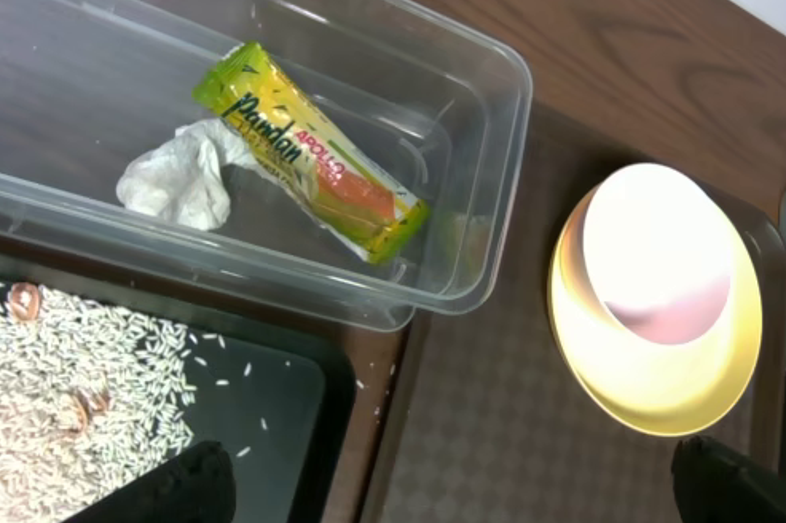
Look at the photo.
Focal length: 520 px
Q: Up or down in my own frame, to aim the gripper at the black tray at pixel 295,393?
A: Go down.
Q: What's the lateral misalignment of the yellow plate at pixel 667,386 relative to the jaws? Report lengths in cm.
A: Roughly 15.6 cm to the right.
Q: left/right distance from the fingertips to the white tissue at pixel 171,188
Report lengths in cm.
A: Around 13.4 cm to the left.
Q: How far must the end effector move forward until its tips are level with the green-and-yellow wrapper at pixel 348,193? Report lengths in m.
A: The green-and-yellow wrapper at pixel 348,193: 0.219 m.
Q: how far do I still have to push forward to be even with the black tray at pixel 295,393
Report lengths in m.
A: Roughly 0.160 m ahead of the tips.
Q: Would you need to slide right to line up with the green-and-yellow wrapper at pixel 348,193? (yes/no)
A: No.
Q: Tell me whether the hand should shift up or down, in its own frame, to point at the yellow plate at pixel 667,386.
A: It's down in the gripper's frame.
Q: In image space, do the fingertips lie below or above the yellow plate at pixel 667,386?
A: In the picture, the fingertips are below the yellow plate at pixel 667,386.
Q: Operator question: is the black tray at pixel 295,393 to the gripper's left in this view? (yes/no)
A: Yes.
